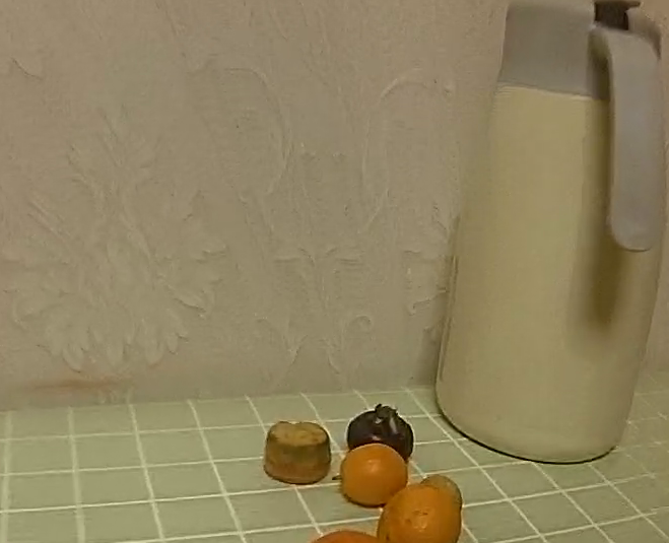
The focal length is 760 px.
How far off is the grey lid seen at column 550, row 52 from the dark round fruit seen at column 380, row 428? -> About 23.0 cm.
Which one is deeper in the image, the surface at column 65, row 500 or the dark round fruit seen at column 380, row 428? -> The dark round fruit seen at column 380, row 428.
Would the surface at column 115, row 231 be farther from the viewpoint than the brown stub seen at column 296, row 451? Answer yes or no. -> Yes.
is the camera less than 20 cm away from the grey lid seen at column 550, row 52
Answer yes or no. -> No.
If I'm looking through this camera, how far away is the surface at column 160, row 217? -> About 45.3 cm.
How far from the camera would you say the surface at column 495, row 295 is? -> About 42.8 cm.
